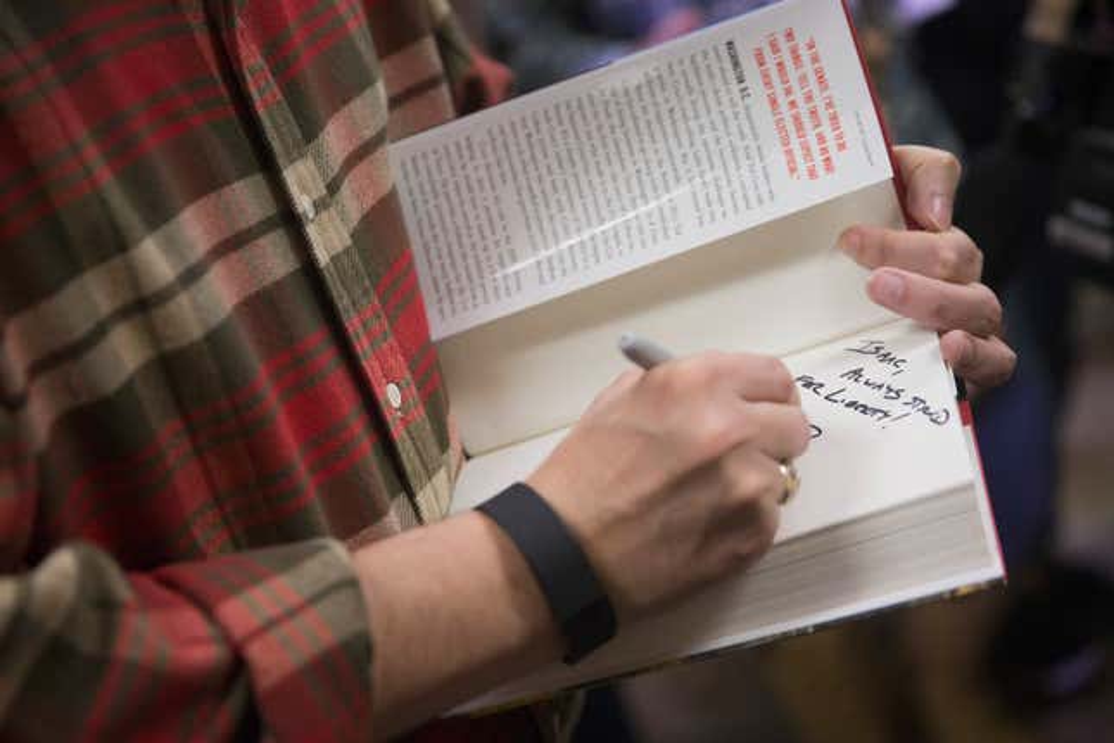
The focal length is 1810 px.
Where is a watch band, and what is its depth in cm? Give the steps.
Location: (557, 567)
Opposite edges: (508, 488), (601, 643)
Size in the image = sqrt((601 - 508)^2 + (643 - 488)^2) = 181 px
Actual size ≈ 7.1 cm
Depth = focal length * actual size / size in the image = 1810 * 7.1 / 181 = 71.0 cm
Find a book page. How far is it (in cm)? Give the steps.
Location: (847, 419)
Opposite edges: (458, 486), (955, 413)
Size in the image = sqrt((955 - 458)^2 + (486 - 413)^2) = 502 px
Actual size ≈ 21.6 cm
Depth = focal length * actual size / size in the image = 1810 * 21.6 / 502 = 77.9 cm
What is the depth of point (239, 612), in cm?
67.3
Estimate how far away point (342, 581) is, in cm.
68.5
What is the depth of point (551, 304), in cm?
87.9
